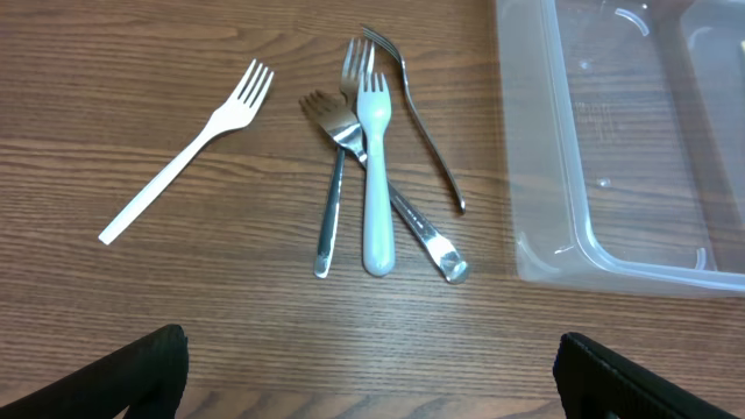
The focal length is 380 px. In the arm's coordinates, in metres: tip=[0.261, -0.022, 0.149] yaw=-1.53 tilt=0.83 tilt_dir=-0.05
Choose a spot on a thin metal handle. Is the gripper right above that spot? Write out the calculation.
Thin metal handle: pixel (327, 238)
Where the gripper would land: (346, 350)
Error right in the picture ≈ -0.016 m
Error up in the picture ≈ 0.075 m
Picture right, in the arm's axes = (cos(yaw), sin(yaw)) = (cos(-1.53), sin(-1.53)) = (0.041, -0.999)
Picture up, in the arm's axes = (-sin(yaw), cos(yaw)) = (0.999, 0.041)
Move = error right × picture right + error up × picture up = -0.016 × (0.041, -0.999) + 0.075 × (0.999, 0.041) = (0.074, 0.019) m
Goal = tip + move = (0.261, -0.022) + (0.074, 0.019) = (0.335, -0.003) m
Length of the move = √(0.074² + 0.019²) = 0.076 m
Lined up (within 0.02 m)? 0.076 ≥ 0.02, so no
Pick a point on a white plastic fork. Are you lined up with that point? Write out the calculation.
White plastic fork: pixel (374, 97)
Where the gripper would land: (346, 350)
Error right in the picture ≈ 0.013 m
Error up in the picture ≈ 0.180 m
Picture right, in the arm's axes = (cos(yaw), sin(yaw)) = (cos(-1.53), sin(-1.53)) = (0.041, -0.999)
Picture up, in the arm's axes = (-sin(yaw), cos(yaw)) = (0.999, 0.041)
Move = error right × picture right + error up × picture up = 0.013 × (0.041, -0.999) + 0.180 × (0.999, 0.041) = (0.180, -0.006) m
Goal = tip + move = (0.261, -0.022) + (0.180, -0.006) = (0.441, -0.028) m
Length of the move = √(0.180² + (-0.006)²) = 0.180 m
Lined up (within 0.02 m)? 0.180 ≥ 0.02, so no
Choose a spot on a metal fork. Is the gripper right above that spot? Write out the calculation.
Metal fork: pixel (370, 34)
Where the gripper would land: (346, 350)
Error right in the picture ≈ 0.012 m
Error up in the picture ≈ 0.262 m
Picture right, in the arm's axes = (cos(yaw), sin(yaw)) = (cos(-1.53), sin(-1.53)) = (0.041, -0.999)
Picture up, in the arm's axes = (-sin(yaw), cos(yaw)) = (0.999, 0.041)
Move = error right × picture right + error up × picture up = 0.012 × (0.041, -0.999) + 0.262 × (0.999, 0.041) = (0.262, -0.001) m
Goal = tip + move = (0.261, -0.022) + (0.262, -0.001) = (0.523, -0.023) m
Length of the move = √(0.262² + (-0.001)²) = 0.262 m
Lined up (within 0.02 m)? 0.262 ≥ 0.02, so no
